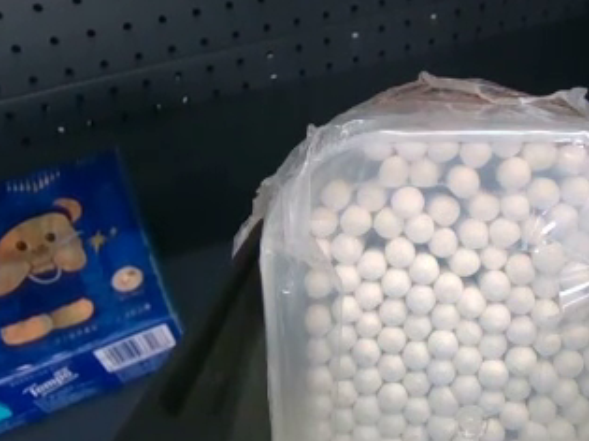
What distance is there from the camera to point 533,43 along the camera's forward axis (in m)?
0.569

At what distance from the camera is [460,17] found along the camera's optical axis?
0.557 m

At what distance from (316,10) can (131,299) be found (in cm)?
28.7

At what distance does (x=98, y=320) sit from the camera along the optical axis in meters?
0.355

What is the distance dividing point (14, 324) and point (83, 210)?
0.267 ft

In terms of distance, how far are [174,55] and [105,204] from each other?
0.163 meters

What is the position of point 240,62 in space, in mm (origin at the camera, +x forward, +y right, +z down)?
(537, -42, -130)

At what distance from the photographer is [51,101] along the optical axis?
1.708 ft

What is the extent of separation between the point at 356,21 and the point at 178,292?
0.274 m

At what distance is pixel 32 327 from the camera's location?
0.356 meters

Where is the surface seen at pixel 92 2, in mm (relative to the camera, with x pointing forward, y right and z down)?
(475, -137, -151)

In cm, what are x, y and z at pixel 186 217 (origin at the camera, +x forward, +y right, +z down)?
(47.0, -7.6, -0.1)

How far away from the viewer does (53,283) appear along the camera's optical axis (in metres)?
0.373

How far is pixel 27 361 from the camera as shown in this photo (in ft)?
1.132

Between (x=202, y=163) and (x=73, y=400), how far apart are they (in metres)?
0.205

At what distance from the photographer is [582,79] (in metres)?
0.532

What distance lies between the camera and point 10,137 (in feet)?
1.753

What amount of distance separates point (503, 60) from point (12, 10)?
0.389 metres
